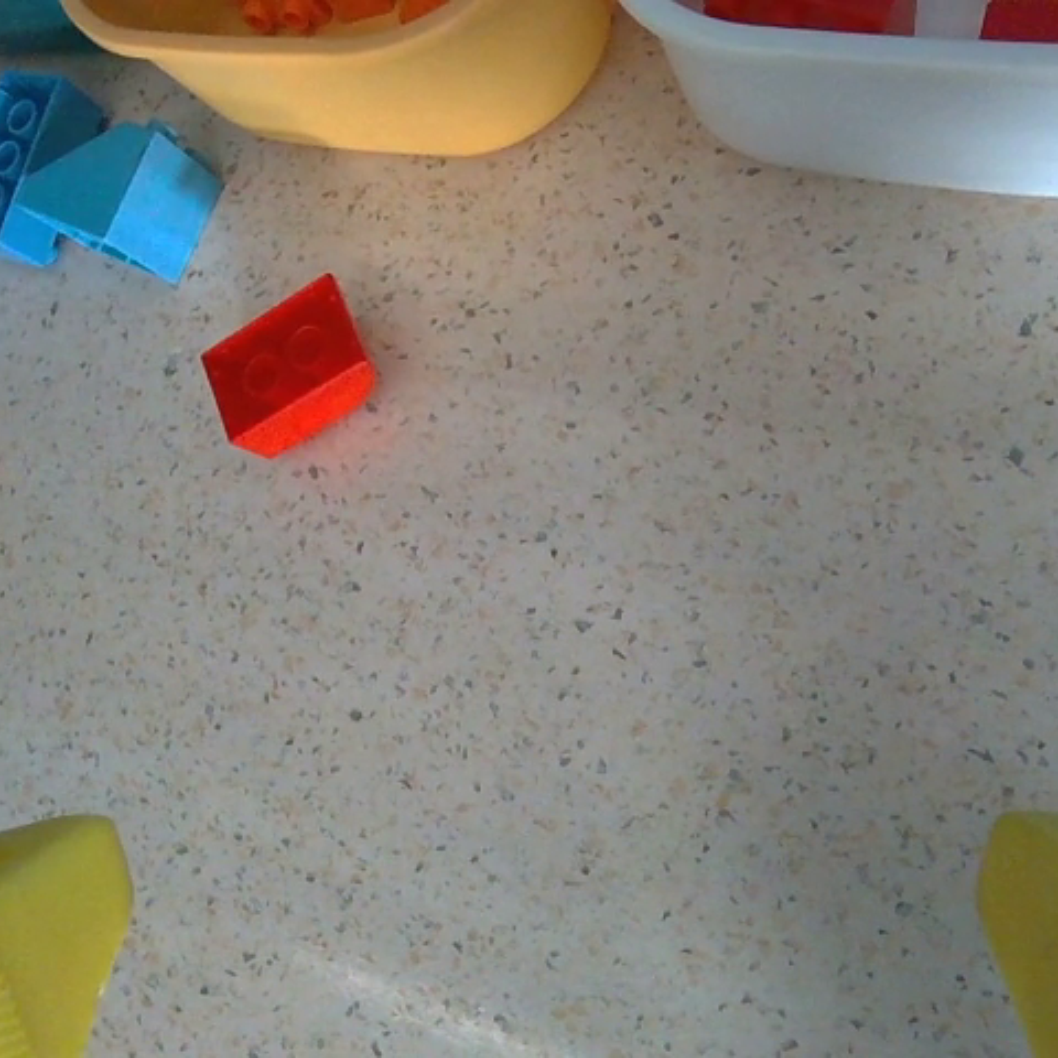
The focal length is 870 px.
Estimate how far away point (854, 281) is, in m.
0.22
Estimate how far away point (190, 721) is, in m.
0.26
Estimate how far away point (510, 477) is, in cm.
24.0
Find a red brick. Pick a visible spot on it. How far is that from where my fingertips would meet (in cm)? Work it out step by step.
Where the fingertips would meet: pixel (549, 858), depth ≈ 9.3 cm
Red brick: pixel (287, 364), depth ≈ 24.6 cm
Forward = object depth − fingertip depth = 24.6 − 9.3 = 15.3 cm
Right of the fingertips ≈ -7.2 cm
Down from the fingertips ≈ -8.4 cm
Straight-line distance = √(forward² + right² + down²) = √(15.3² + (-7.2)² + (-8.4)²) = 18.9 cm
